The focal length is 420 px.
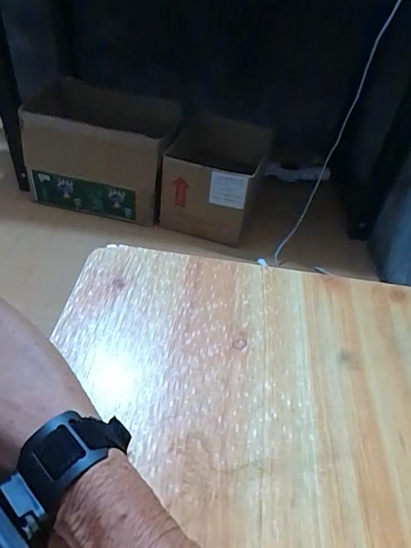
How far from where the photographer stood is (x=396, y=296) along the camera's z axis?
0.410 metres

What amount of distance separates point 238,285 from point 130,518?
243mm

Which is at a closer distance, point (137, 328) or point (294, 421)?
point (294, 421)

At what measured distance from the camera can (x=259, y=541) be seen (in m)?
0.248

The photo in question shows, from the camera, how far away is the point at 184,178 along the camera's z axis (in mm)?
1262

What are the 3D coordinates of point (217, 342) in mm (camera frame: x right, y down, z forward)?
(10, 57, 352)

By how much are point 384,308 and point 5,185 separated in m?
1.535

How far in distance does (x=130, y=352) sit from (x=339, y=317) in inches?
7.47

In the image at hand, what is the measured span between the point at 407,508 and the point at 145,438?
0.589ft

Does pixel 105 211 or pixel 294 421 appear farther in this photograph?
pixel 105 211

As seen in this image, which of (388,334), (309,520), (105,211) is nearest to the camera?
(309,520)

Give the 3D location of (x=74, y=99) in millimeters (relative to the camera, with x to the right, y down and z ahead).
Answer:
(-436, -577, 1397)

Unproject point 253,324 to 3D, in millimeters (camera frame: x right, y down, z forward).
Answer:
(43, 44, 370)

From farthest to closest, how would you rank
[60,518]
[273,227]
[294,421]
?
[273,227]
[294,421]
[60,518]

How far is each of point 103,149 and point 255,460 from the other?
1.093m

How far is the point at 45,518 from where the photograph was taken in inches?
8.34

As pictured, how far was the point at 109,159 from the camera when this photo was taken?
4.000 ft

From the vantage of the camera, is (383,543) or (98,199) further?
(98,199)

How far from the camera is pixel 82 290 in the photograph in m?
0.370

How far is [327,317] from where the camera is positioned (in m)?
0.386

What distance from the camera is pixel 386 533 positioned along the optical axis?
0.256 m

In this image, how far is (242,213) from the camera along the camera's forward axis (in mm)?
1240

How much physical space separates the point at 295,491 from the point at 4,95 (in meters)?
1.445
